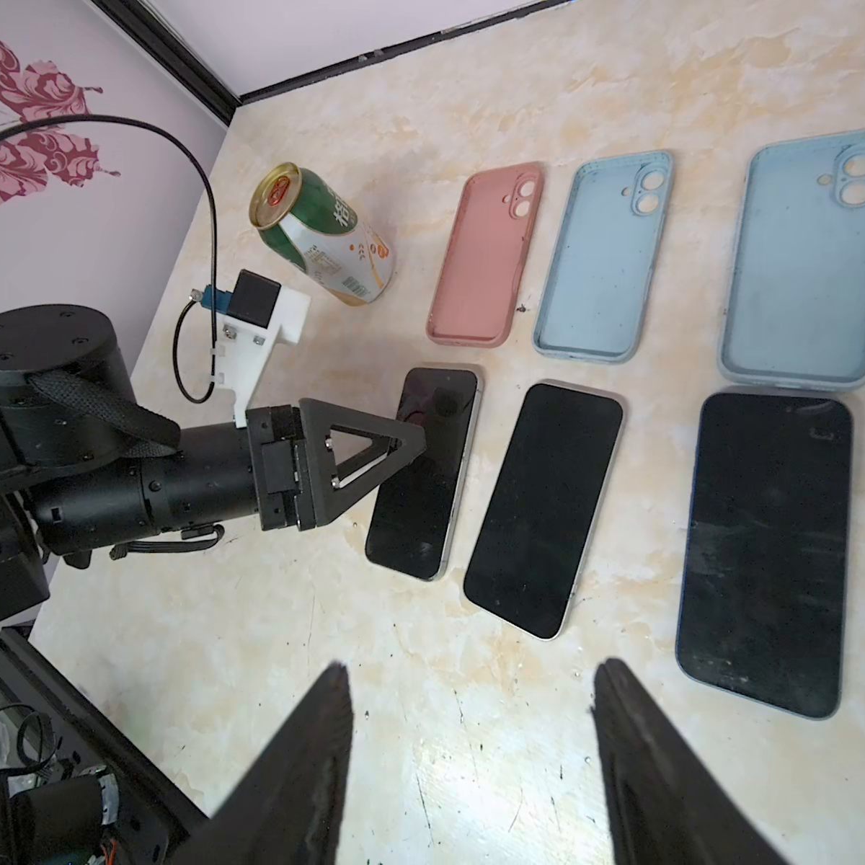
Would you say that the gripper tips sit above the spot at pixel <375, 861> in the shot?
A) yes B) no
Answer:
A
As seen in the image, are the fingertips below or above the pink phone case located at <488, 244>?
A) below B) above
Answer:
A
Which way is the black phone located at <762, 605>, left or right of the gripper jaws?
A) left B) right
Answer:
B
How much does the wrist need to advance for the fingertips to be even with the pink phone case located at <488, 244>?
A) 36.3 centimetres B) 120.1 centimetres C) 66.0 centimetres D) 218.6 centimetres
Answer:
A
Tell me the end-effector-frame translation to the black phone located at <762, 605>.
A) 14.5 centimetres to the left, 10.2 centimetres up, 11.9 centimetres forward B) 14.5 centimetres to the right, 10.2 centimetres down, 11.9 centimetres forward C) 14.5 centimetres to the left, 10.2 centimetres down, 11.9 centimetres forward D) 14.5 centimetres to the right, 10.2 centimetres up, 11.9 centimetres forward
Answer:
B
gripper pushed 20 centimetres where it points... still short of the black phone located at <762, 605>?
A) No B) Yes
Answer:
A
